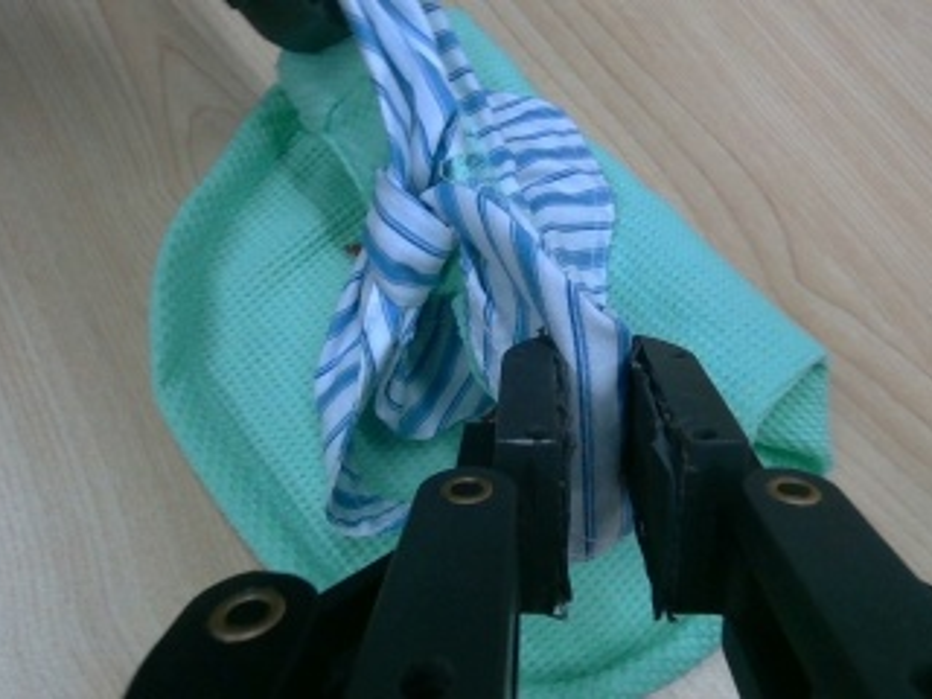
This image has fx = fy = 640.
If one arm comes in from the left edge of the photo and another from the right, which arm is farther from the green waffle towel @ x=257, y=260, left or right?
(A) left
(B) right
(B)

Within the frame, could more equal-width items be lined up side by side to the left of the green waffle towel @ x=257, y=260 than to its right?
(A) yes
(B) no
(B)

